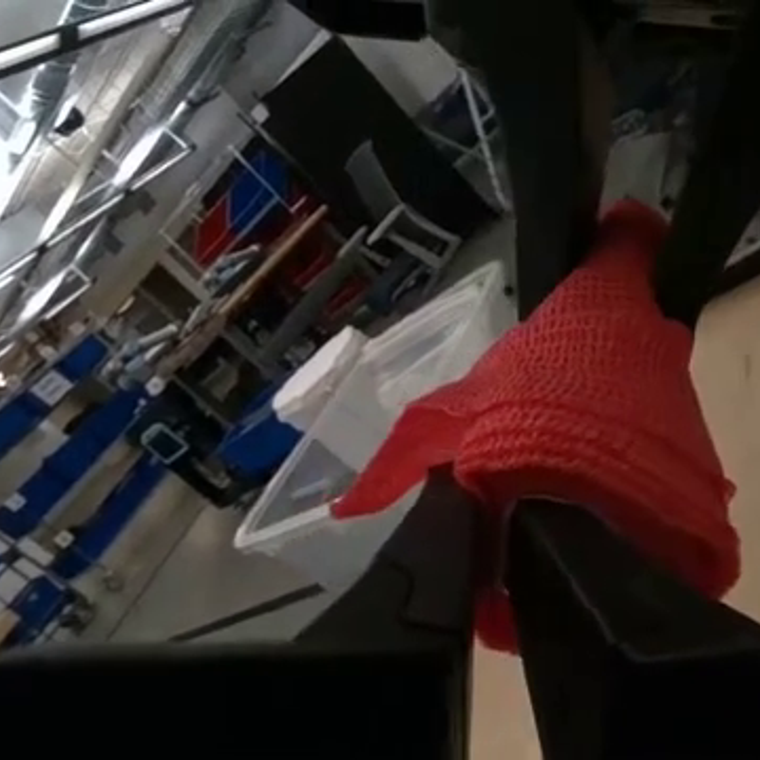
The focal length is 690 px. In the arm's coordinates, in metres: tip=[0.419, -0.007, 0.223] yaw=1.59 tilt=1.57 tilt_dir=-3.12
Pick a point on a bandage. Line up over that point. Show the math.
Bandage: pixel (606, 425)
Where the gripper would land: (504, 504)
Error right in the image ≈ 0.021 m
Error up in the image ≈ -0.009 m, after correcting for the viewing angle (in raw pixels, the point is above the landing spot)
Image right, in the arm's axes = (cos(yaw), sin(yaw)) = (cos(1.59), sin(1.59)) = (-0.019, 1.000)
Image up, in the arm's axes = (-sin(yaw), cos(yaw)) = (-1.000, -0.019)
Move = error right · image right + error up · image up = 0.021 · (-0.019, 1.000) + (-0.009) · (-1.000, -0.019) = (0.009, 0.021) m
New position = tip + move = (0.419, -0.007) + (0.009, 0.021) = (0.428, 0.014) m
Distance to move = √(0.009² + 0.021²) = 0.023 m
Lined up to begin with (within 0.02 m)? 0.023 ≥ 0.02, so no
